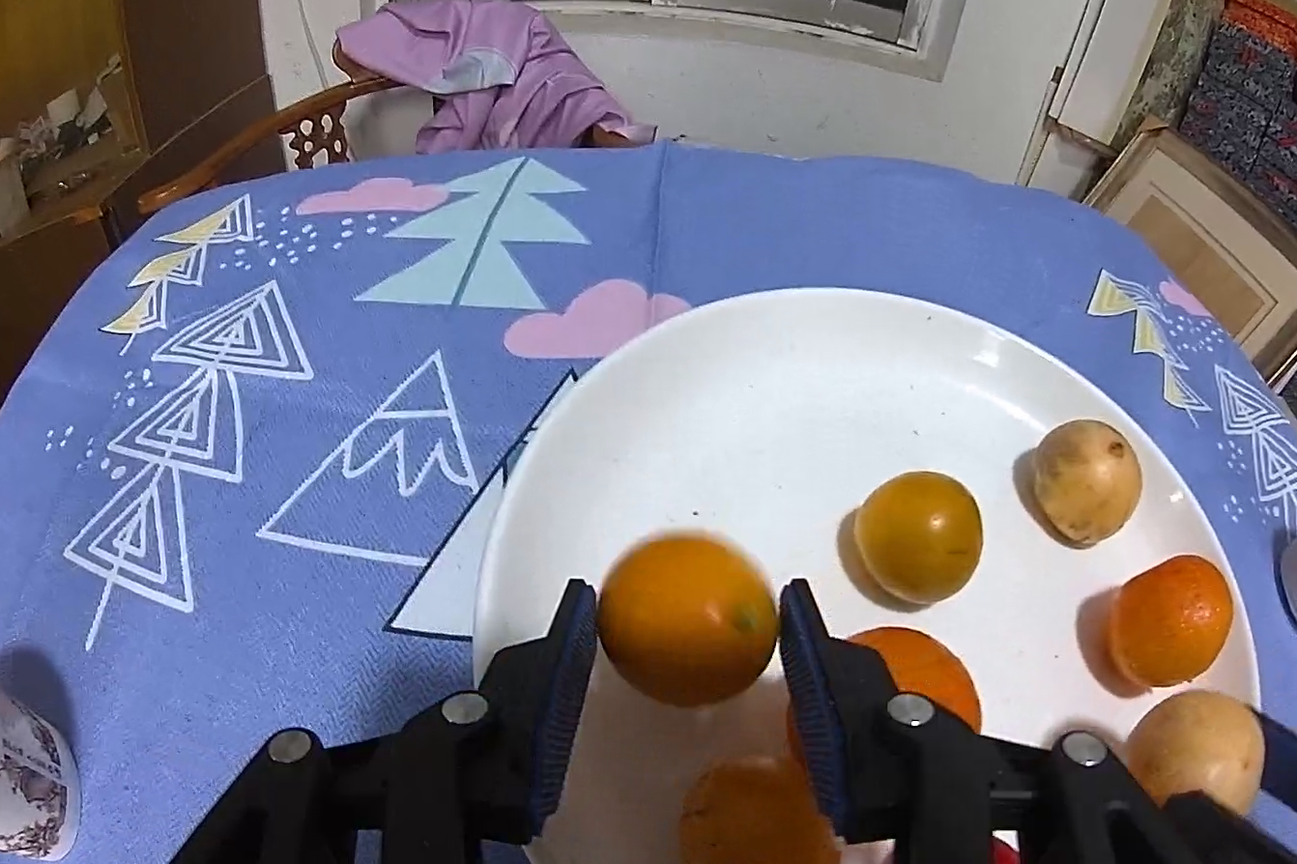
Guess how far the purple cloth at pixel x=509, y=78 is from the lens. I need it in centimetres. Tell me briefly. It's roughly 68.0 centimeters from the lens.
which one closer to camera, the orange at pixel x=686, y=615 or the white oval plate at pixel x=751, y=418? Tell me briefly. That would be the orange.
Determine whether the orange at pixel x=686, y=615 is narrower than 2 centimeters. no
